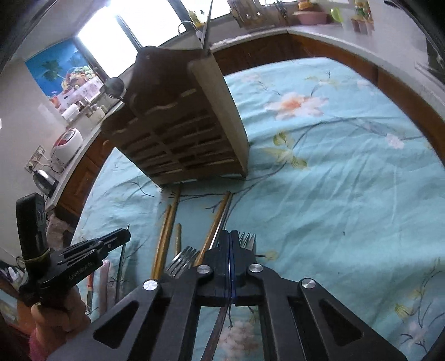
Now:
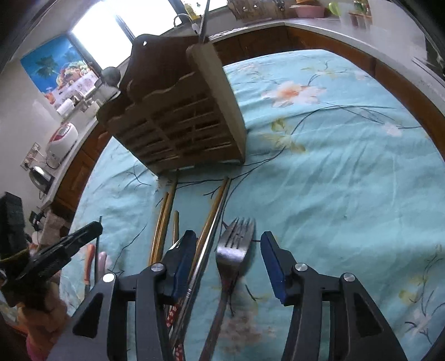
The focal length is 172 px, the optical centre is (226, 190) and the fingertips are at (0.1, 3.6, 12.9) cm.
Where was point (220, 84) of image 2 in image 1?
[222, 99]
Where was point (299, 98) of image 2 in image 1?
[301, 109]
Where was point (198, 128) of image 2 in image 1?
[200, 143]
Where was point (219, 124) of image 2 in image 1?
[221, 139]
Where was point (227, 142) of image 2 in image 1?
[228, 157]
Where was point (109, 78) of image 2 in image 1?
[112, 89]
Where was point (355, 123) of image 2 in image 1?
[357, 135]
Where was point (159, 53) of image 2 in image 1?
[162, 67]
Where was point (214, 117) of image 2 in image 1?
[216, 133]
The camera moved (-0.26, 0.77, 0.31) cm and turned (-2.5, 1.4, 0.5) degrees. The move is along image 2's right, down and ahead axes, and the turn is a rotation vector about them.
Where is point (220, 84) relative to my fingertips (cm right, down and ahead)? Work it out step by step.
Match in image 1: (222, 99)
Lens distortion: too large to triangulate
Estimated depth: about 14.5 cm
Right of the camera: about -0.5 cm
Down from the camera: about -10.4 cm
From the fingertips = (right, down, depth) - fingertips = (-0.5, -10.4, 14.5) - (0.1, 3.6, 12.9) = (-0.6, -14.0, 1.6) cm
If I closed now, would that point be between the fingertips? no
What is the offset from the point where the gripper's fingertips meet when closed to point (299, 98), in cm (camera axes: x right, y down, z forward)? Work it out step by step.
Match in image 1: (301, 109)
Lens distortion: too large to triangulate
Estimated depth: about 22.1 cm
Right of the camera: about 11.3 cm
Down from the camera: about -14.3 cm
From the fingertips = (right, down, depth) - fingertips = (11.3, -14.3, 22.1) - (0.1, 3.6, 12.9) = (11.2, -17.9, 9.2) cm
If I closed now, would that point be between the fingertips? no
